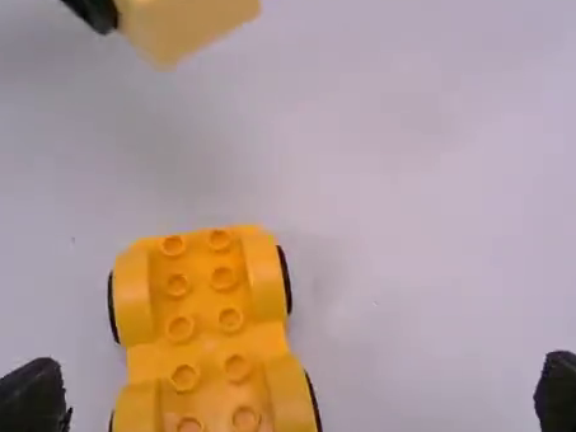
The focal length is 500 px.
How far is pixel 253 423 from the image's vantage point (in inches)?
5.75

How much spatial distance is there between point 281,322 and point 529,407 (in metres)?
0.094

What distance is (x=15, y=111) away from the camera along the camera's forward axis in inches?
9.97

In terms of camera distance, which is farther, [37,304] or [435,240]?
[435,240]

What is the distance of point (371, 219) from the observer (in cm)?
22.2

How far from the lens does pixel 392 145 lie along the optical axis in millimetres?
249

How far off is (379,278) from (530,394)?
6.8 centimetres

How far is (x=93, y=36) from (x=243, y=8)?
8.16 inches

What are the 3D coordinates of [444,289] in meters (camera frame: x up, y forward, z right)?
(-0.030, 0.202, 0.064)

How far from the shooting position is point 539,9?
331mm

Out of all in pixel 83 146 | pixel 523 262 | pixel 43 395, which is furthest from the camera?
pixel 83 146

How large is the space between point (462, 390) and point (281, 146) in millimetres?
135

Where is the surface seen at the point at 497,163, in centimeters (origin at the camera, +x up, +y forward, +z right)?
(2.6, 24.5, 10.5)

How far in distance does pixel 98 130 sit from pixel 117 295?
0.379 ft

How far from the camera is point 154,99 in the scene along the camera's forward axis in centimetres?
26.2

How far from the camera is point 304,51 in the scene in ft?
0.958

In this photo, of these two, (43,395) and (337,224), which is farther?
(337,224)

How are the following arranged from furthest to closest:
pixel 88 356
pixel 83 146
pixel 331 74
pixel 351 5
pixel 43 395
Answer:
1. pixel 351 5
2. pixel 331 74
3. pixel 83 146
4. pixel 88 356
5. pixel 43 395

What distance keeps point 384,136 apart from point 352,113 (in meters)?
0.022

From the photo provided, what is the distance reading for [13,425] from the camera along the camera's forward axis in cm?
8.0

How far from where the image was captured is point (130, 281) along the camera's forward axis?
0.539 feet

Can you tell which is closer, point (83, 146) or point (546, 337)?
point (546, 337)

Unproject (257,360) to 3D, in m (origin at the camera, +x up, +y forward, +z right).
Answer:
(-0.046, 0.162, -0.010)
